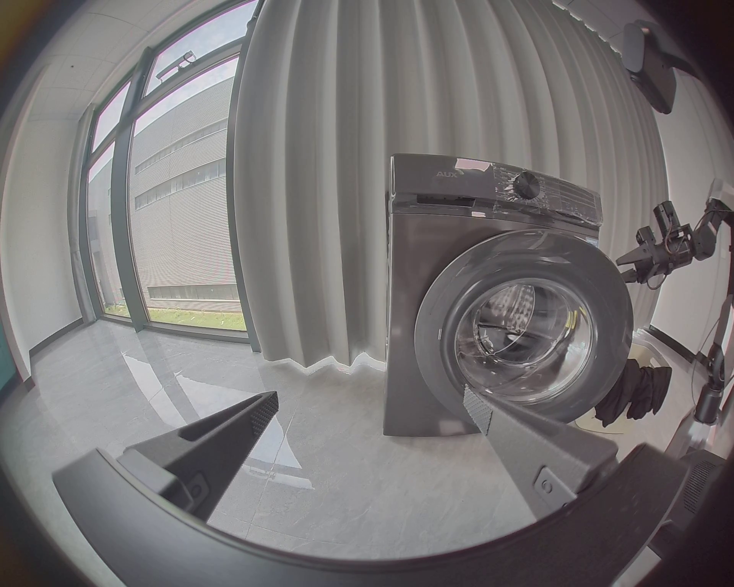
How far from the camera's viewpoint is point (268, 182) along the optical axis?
74.8 cm

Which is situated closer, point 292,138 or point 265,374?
point 292,138

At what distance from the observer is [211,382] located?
0.816 metres

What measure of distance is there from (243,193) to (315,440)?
40.74 inches

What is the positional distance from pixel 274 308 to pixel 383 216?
2.201 feet

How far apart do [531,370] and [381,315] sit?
24.33 inches

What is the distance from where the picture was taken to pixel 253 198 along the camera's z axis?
75.6 centimetres

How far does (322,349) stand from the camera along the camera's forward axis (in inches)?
39.50

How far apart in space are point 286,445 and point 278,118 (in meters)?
1.277

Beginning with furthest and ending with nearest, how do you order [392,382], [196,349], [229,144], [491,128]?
[196,349] → [229,144] → [491,128] → [392,382]

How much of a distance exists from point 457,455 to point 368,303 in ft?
2.324

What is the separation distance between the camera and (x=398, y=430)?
1.928 ft

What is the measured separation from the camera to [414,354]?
1.569 feet

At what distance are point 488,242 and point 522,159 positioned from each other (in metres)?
0.708

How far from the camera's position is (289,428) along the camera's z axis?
2.092 ft

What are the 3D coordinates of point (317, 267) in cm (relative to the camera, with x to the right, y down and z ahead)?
(-22.1, -11.5, 87.0)

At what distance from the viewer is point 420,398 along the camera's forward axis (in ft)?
1.723

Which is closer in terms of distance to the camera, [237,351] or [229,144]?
[229,144]

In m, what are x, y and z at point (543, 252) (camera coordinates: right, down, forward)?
(0.383, -0.090, 0.339)

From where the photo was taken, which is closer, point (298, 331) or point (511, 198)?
point (511, 198)

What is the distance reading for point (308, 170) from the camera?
73.5 centimetres

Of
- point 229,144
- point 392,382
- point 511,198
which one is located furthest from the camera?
point 229,144

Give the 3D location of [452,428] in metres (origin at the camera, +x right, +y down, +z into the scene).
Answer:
(0.293, 0.462, 0.565)
